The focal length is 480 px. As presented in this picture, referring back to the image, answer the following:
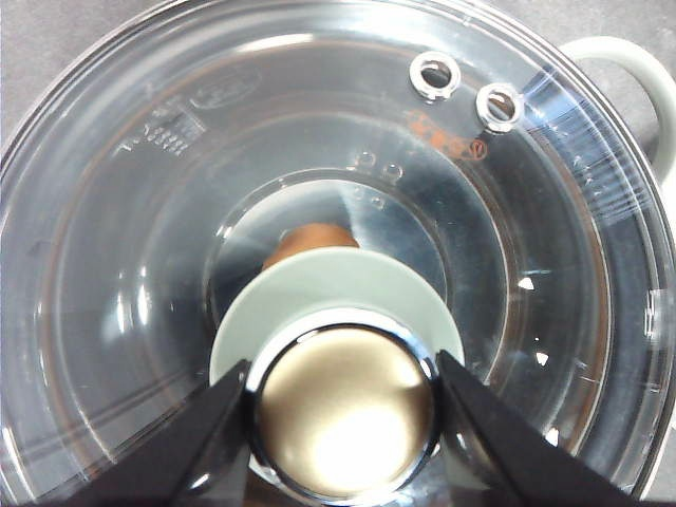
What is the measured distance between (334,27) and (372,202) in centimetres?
11.9

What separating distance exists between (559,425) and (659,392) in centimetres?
4.1

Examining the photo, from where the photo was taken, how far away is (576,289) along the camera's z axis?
0.662 feet

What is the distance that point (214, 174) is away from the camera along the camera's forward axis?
22.8 cm

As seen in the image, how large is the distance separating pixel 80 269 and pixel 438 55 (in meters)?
0.153

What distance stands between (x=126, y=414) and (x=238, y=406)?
0.130 meters

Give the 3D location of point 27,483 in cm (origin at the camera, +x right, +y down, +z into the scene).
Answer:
(-11.2, 8.0, 16.5)

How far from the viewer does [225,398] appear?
0.330 ft

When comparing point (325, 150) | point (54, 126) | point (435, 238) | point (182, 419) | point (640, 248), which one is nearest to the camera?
point (182, 419)

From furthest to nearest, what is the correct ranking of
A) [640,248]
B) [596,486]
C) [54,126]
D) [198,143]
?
[198,143]
[640,248]
[54,126]
[596,486]

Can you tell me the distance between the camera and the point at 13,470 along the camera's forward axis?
162 millimetres

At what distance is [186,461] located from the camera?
3.20 inches

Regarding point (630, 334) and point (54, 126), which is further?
point (630, 334)

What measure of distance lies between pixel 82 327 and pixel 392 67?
6.11 inches

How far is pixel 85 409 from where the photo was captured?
18.6 centimetres

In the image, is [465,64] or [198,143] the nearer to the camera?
[465,64]

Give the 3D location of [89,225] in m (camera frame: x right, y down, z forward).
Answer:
(-0.098, -0.010, 0.180)

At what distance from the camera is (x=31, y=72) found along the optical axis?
0.284m

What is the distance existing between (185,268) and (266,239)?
1.76 inches

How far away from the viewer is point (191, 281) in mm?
250

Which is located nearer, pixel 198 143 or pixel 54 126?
pixel 54 126

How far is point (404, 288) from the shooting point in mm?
126

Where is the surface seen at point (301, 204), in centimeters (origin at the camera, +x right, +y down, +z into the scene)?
(-2.8, -2.7, 26.3)
